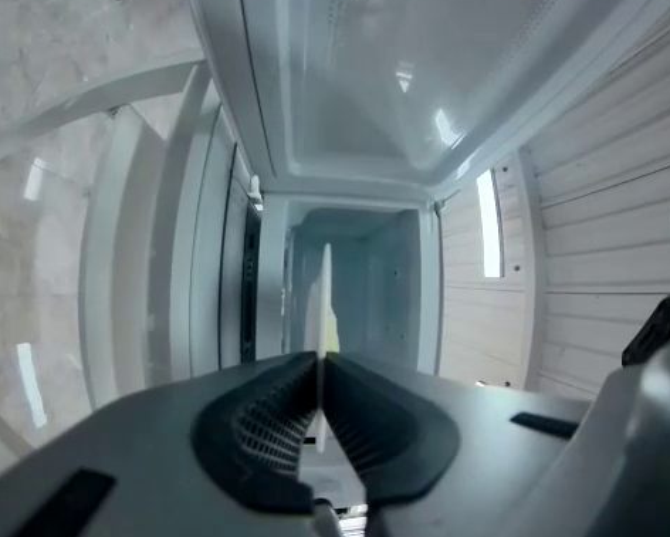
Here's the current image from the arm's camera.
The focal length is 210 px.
Q: distance between the spot at column 300, row 141 and the spot at column 396, row 348?
[A] 0.164 metres [B] 0.064 metres [C] 0.263 metres [D] 0.102 metres
=> [C]
Please tell me the depth of the spot at column 405, row 172 as seen from the camera.
[A] 0.351 metres [B] 0.097 metres [C] 0.185 metres [D] 0.051 metres
=> [C]
The spot at column 490, row 215 is how far from the camera?
[A] 1.430 metres [B] 2.290 metres [C] 0.893 metres [D] 0.558 metres
=> [A]
closer one? the spot at column 396, row 348 / the spot at column 217, row 226
[A] the spot at column 217, row 226 [B] the spot at column 396, row 348
=> [A]
Can you tell me whether the spot at column 264, row 316 or the spot at column 300, row 141 is closer to the camera?
[A] the spot at column 300, row 141 [B] the spot at column 264, row 316
=> [A]
How far apart, point to point, are the spot at column 490, row 215 and the spot at column 217, row 226?
[A] 1.847 metres [B] 1.005 metres
=> [A]
What distance separates the spot at column 413, row 242 from the spot at column 405, row 172?
[A] 0.086 metres [B] 0.055 metres
=> [A]
